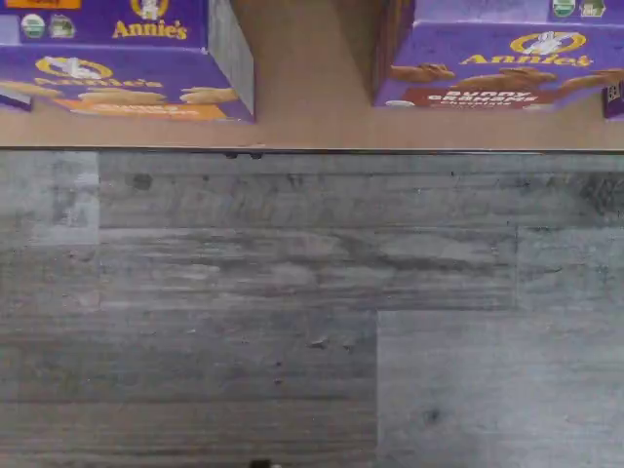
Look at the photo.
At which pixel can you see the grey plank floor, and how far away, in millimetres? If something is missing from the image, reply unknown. <312, 323>, 531 mm
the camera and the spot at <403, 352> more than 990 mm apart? no
